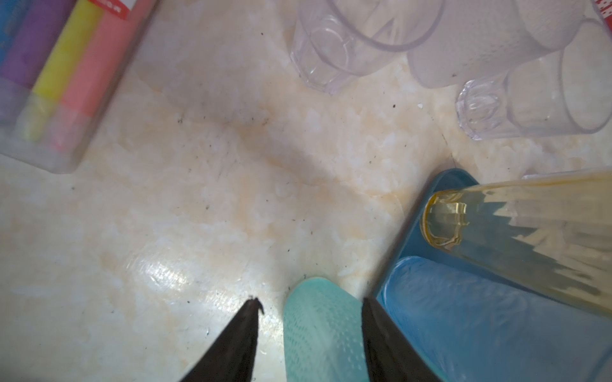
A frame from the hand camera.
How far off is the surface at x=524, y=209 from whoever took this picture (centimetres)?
15.1cm.
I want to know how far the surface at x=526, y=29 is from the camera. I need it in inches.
5.3in.
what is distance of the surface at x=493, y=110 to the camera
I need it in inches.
8.4in.
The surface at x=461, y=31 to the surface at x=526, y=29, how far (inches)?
1.6in.
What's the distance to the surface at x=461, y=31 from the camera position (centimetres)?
16.4cm.
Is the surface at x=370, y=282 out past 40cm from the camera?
No.
